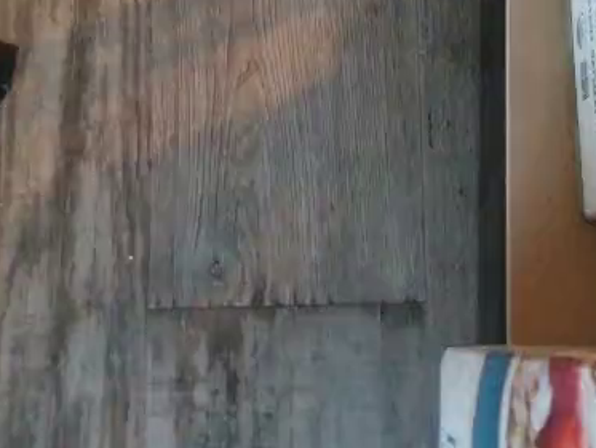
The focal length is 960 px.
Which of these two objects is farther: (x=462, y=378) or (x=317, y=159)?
(x=317, y=159)

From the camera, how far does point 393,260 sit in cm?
46.8

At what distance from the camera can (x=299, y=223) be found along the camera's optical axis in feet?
1.543

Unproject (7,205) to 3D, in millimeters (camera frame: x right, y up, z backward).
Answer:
(-137, 9, -475)

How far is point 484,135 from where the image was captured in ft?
1.544

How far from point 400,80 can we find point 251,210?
0.098 metres

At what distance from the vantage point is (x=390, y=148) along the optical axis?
0.474 m

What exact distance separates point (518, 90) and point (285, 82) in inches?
5.10

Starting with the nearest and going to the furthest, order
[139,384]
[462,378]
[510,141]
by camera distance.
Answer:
[462,378] < [510,141] < [139,384]

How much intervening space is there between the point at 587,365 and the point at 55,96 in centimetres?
34.0

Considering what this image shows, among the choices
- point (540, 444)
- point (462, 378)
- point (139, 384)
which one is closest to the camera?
point (540, 444)

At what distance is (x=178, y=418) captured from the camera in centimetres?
45.9

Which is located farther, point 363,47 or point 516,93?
point 363,47

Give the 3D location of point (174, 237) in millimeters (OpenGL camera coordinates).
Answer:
(-59, -6, -470)

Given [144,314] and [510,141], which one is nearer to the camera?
[510,141]

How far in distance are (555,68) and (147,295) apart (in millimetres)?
216

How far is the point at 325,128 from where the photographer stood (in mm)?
476

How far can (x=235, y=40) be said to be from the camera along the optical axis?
483 mm

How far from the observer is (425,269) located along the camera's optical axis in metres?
0.467

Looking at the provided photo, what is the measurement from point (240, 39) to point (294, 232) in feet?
0.329

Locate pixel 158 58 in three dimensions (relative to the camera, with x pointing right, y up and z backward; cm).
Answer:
(-6.8, 8.1, -48.2)

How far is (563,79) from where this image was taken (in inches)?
15.56

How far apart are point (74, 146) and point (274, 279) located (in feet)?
0.378
